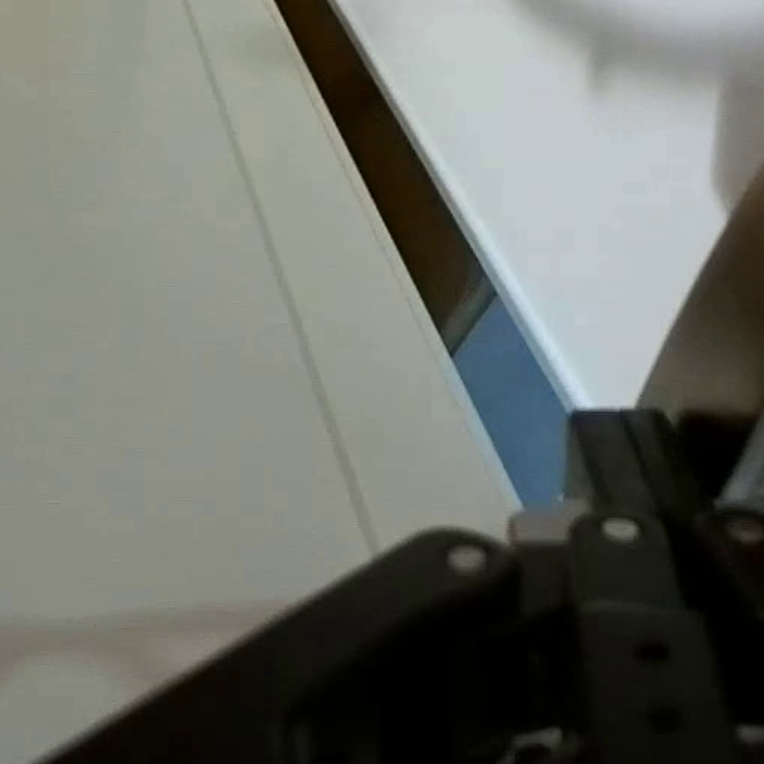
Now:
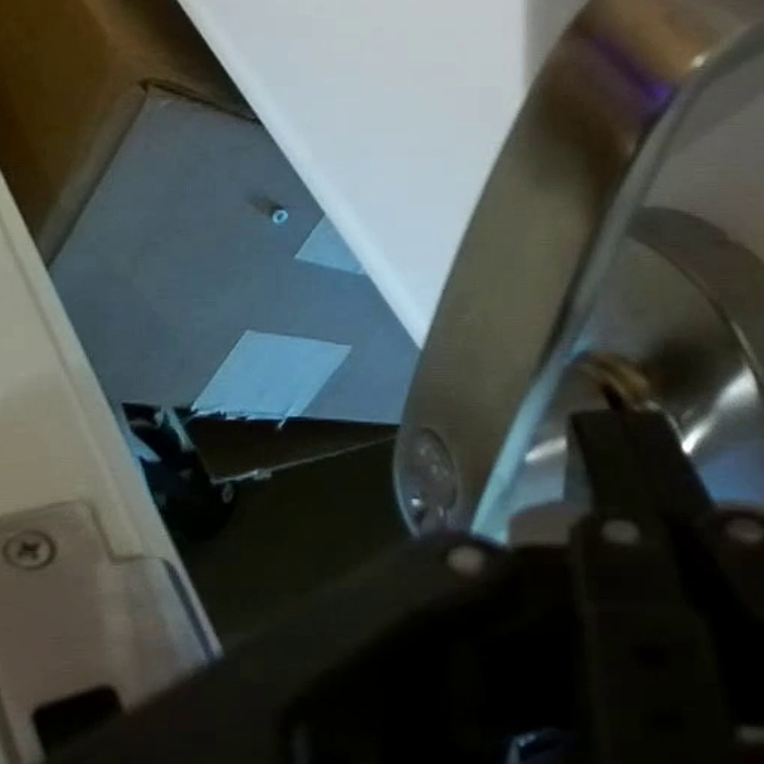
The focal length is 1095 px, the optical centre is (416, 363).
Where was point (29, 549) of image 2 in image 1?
hidden
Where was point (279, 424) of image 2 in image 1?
hidden
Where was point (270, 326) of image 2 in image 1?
hidden
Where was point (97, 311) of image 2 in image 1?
hidden
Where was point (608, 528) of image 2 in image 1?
on the gripper
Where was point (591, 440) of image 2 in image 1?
on the gripper
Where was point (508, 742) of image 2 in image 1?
on the gripper
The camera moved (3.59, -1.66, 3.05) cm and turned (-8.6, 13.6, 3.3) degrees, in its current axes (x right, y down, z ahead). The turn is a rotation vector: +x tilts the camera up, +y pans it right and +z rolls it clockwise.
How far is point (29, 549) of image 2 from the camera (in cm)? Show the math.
Same point in image 1: hidden, so can't triangulate
Estimated depth ≈ 23.6 cm
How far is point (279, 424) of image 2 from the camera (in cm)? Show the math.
Same point in image 1: hidden, so can't triangulate
Estimated depth ≈ 59.6 cm
